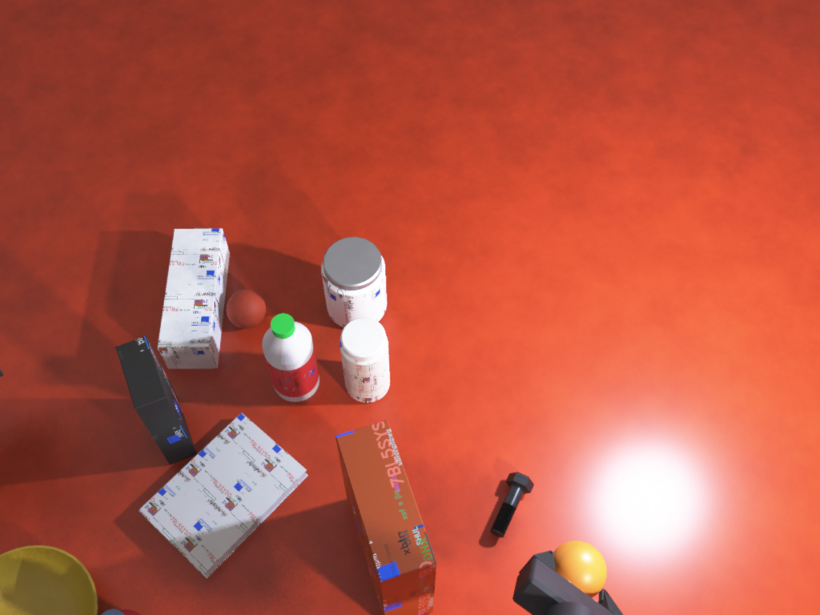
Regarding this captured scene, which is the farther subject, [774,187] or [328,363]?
[774,187]

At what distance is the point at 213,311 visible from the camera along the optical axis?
4.347 feet

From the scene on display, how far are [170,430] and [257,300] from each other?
24.2 centimetres

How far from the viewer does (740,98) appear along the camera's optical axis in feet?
5.27

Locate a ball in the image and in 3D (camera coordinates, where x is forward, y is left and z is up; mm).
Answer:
(581, 566), at (1045, -191, -288)

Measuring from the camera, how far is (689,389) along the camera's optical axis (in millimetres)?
1333

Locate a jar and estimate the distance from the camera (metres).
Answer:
[354, 280], 1.280 metres

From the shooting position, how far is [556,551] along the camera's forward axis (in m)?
1.07

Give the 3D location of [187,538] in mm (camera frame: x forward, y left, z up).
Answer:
(1206, 285, -296)

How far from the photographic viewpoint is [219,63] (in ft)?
5.42

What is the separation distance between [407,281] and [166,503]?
18.66 inches

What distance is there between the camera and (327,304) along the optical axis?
1.36 metres

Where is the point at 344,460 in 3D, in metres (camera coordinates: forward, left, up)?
(1.043, 0.072, -0.169)

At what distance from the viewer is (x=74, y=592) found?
118.1 centimetres

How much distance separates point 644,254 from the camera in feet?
4.75

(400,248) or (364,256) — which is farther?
(400,248)

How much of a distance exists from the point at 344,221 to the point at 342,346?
1.060 feet

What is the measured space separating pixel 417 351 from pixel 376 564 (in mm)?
434
